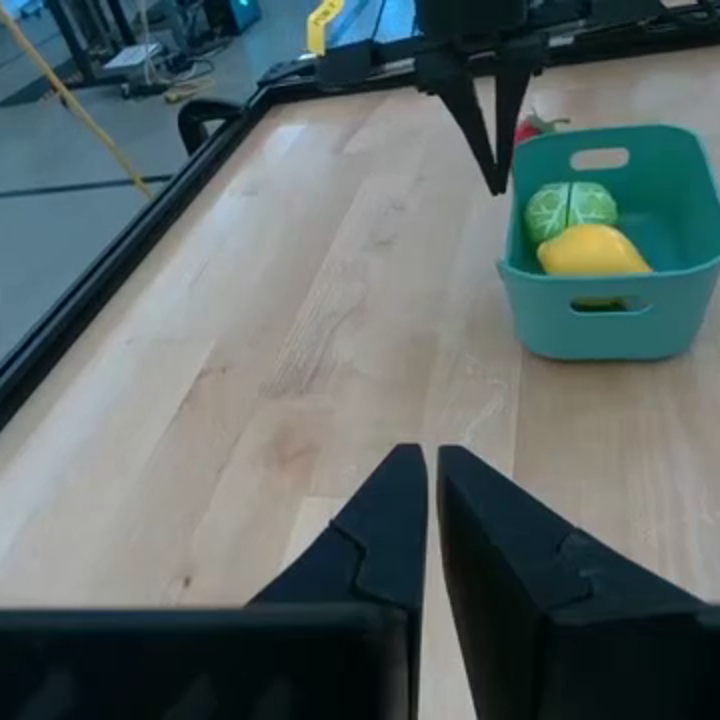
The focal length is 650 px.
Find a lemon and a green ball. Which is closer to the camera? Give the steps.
Lemon: pixel (591, 251), depth: about 33.5 cm
Green ball: pixel (567, 203), depth: about 37.5 cm
Comparison: 33.5 < 37.5
Answer: lemon
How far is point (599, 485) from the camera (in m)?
0.274
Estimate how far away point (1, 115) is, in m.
4.638
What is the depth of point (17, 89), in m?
5.056
